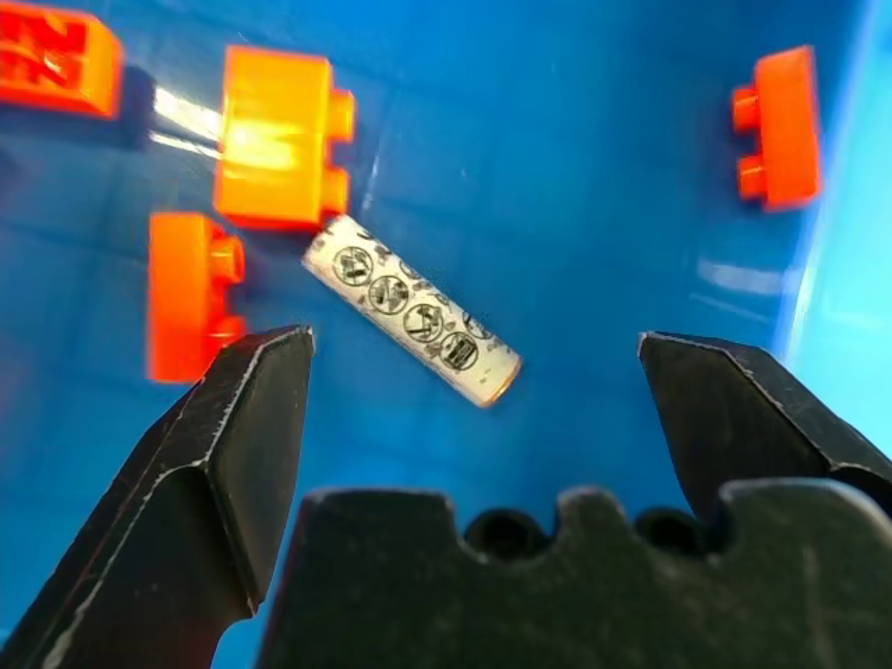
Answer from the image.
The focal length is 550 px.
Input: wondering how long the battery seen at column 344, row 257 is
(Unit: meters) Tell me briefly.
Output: Probably 0.050 metres.
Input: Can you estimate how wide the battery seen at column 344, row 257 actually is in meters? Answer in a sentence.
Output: I'd say 0.014 metres.
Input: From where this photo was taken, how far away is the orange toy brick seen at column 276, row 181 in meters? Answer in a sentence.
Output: The orange toy brick seen at column 276, row 181 sits about 0.103 metres away.
